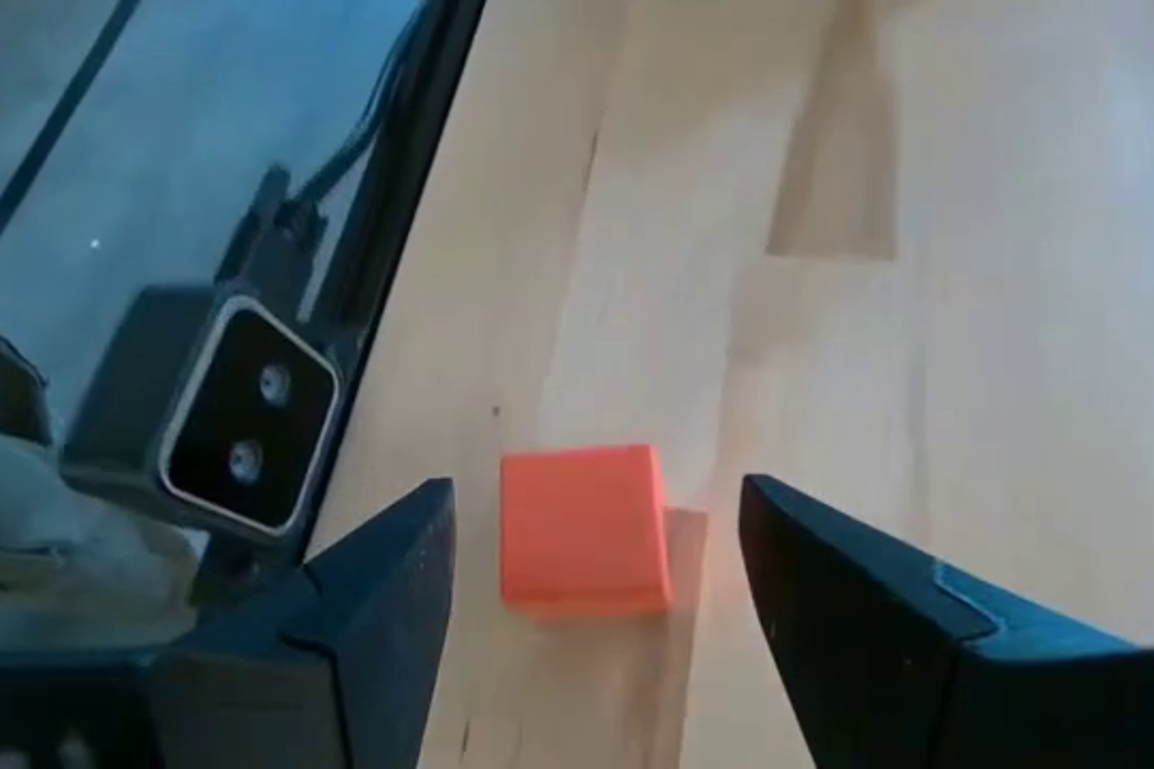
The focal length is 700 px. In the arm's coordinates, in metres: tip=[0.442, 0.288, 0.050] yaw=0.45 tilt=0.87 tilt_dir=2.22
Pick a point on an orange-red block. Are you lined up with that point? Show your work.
Orange-red block: at (586, 530)
Going straight down, the gripper lands at: (622, 537)
Gap right in the image ≈ -0.007 m
Gap up in the image ≈ 0.002 m
Image right, in the arm's axes = (cos(yaw), sin(yaw)) = (cos(0.45), sin(0.45)) = (0.900, 0.435)
Image up, in the arm's axes = (-sin(yaw), cos(yaw)) = (-0.435, 0.900)
Move = gap right × image right + gap up × image up = -0.007 × (0.900, 0.435) + 0.002 × (-0.435, 0.900) = (-0.007, -0.001) m
Goal = tip + move = (0.442, 0.288) + (-0.007, -0.001) = (0.435, 0.287) m
Length of the move = √((-0.007)² + (-0.001)²) = 0.007 m
Lined up (within 0.02 m)? 0.007 < 0.02, so yes
